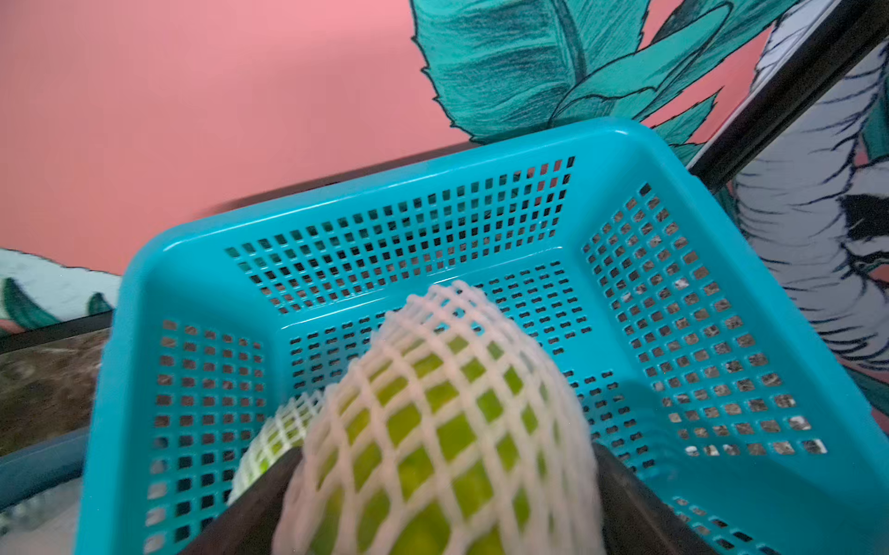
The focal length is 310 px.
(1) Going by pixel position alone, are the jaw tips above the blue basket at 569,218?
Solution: No.
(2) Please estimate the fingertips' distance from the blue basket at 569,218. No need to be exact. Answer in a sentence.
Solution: The Euclidean distance from the gripper fingertips to the blue basket at 569,218 is 23 centimetres.
